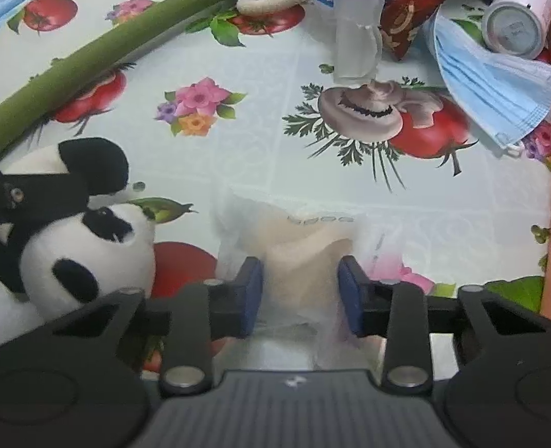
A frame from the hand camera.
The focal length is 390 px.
depth reading for the blue face mask at x=497, y=78 = 0.243 m
the glossy household cloth at x=239, y=145 camera distance = 0.228 m
range to point x=404, y=65 = 0.261 m
